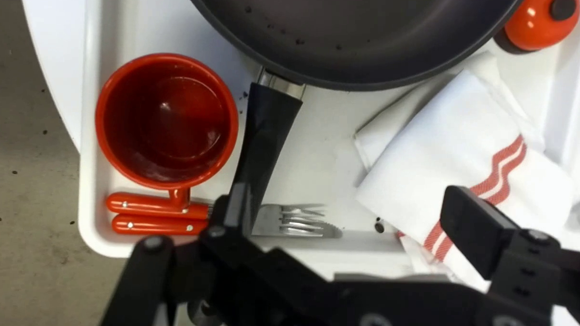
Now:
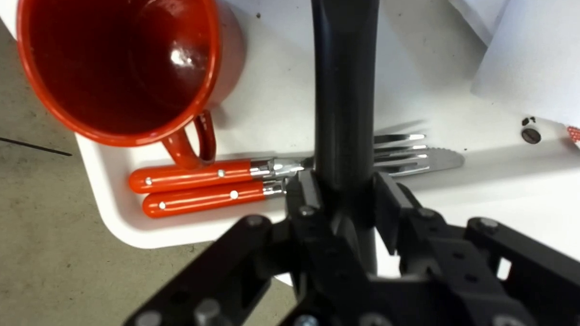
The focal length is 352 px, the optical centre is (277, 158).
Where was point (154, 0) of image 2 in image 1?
[172, 80]
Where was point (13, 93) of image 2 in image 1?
out of view
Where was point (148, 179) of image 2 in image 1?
[125, 202]
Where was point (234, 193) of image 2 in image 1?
[189, 227]
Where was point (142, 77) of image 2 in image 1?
[143, 126]
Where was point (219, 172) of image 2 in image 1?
[184, 209]
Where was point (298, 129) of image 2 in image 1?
hidden
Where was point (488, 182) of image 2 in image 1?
[351, 252]
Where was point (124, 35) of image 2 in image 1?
[143, 96]
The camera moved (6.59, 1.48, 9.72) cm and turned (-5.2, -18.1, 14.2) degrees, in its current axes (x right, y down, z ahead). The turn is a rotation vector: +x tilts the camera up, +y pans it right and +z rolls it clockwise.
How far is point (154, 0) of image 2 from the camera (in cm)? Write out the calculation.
Same point in image 1: (172, 80)
Lens distortion: small
Without the rotation = (172, 80) rotated by (5.2, 18.1, -14.2) degrees = (265, 65)
Shift in x = 265 − 154 = 111 px
Pixels from centre = 265 − 277 = -12 px
Depth = (focal length × move right − pixels from centre × move ahead) ÷ shift = (352 × 6.59 − (-12) × 9.72) ÷ 111 = (2319.68 − (-116.64)) ÷ 111 = 2436.32 ÷ 111 = 21.9 cm
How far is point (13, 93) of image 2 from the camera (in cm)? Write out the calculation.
Same point in image 1: out of view, so can't triangulate
Depth ≈ 105.1 cm
